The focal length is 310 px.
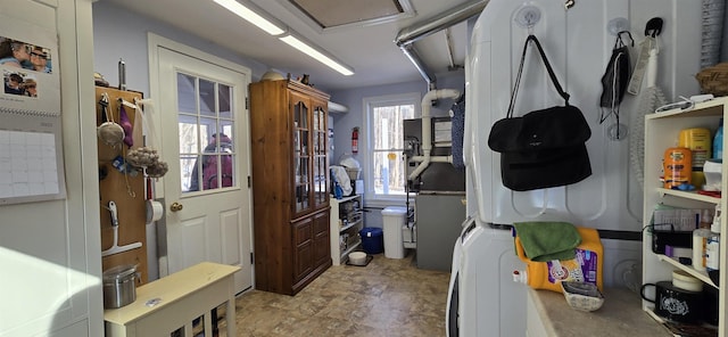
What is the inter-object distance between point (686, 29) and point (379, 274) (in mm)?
3235

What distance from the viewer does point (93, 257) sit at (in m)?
1.34

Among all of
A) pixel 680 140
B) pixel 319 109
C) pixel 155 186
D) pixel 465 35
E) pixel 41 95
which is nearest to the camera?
pixel 680 140

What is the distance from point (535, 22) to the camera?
1.22 metres

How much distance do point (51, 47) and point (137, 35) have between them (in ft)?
4.07

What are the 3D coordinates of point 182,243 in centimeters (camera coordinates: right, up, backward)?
(-150, -62, -259)

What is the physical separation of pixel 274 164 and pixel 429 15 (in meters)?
1.95

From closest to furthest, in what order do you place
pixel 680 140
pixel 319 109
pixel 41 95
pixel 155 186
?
pixel 680 140, pixel 41 95, pixel 155 186, pixel 319 109

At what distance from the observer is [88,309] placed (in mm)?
1315

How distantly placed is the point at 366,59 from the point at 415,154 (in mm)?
1331

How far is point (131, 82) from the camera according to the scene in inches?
87.6

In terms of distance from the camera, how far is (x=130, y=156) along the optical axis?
172 centimetres

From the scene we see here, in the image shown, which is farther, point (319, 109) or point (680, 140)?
point (319, 109)

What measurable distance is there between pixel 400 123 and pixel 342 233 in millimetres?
1833

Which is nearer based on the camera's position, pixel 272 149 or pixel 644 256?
pixel 644 256

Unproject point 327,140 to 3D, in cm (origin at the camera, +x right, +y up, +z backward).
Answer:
(-47, 35, -399)

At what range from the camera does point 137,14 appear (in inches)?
88.3

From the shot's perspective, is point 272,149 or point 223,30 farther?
point 272,149

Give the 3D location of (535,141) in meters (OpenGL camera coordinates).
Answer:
(0.61, 0.09, -1.11)

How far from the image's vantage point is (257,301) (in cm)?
303

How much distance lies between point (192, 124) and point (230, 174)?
60 centimetres

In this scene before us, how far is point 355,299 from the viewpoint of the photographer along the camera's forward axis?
3035 mm

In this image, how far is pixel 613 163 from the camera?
3.92 ft
